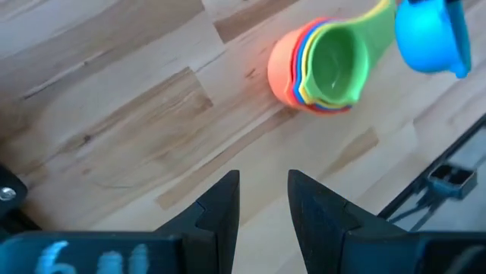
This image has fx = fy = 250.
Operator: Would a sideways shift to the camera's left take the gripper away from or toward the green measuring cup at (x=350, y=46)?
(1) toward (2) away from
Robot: 2
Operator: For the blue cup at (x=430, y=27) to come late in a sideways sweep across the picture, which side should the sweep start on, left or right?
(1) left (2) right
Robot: 1
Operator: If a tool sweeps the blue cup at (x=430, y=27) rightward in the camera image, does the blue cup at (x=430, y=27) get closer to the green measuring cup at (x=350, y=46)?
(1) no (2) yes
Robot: 1
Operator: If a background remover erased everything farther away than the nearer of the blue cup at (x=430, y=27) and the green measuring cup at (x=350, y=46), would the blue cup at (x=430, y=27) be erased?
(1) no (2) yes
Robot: 1
